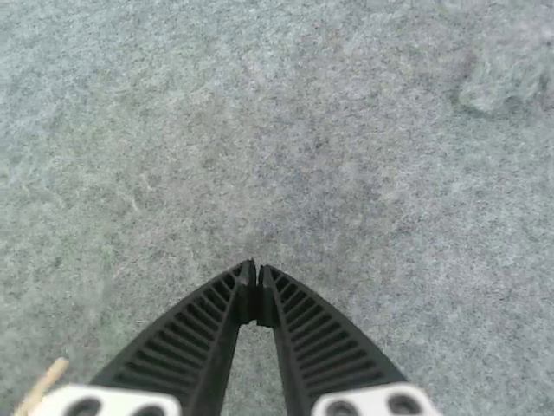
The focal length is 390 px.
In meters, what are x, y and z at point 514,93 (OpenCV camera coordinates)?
(0.118, -0.059, 0.202)

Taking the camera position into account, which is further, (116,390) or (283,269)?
(283,269)

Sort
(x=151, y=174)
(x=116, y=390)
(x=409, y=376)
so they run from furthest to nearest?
(x=151, y=174) → (x=409, y=376) → (x=116, y=390)

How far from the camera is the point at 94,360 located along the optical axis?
16.8 cm

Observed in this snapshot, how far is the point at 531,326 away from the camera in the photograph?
0.160 meters

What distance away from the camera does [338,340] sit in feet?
0.320

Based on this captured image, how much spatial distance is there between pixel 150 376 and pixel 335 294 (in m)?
0.102

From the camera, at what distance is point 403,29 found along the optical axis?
0.756 feet

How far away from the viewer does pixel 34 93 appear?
235 millimetres

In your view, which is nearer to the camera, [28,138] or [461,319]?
[461,319]

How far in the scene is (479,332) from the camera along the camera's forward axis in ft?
0.526

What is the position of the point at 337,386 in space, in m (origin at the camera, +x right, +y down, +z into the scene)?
(0.011, 0.037, 0.082)

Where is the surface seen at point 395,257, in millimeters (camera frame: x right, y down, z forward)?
(50, 22, 176)

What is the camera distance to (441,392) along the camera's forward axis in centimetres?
15.3

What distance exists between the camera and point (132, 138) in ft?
0.702

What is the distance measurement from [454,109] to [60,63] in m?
0.234

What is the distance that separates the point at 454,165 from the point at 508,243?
44 mm

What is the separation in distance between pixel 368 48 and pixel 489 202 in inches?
4.36

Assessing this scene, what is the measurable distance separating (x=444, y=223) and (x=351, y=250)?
4.5 cm

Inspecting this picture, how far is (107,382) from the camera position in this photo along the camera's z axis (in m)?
0.079

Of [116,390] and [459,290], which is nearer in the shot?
[116,390]

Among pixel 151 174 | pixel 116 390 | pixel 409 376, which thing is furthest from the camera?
pixel 151 174

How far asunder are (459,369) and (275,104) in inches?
6.09
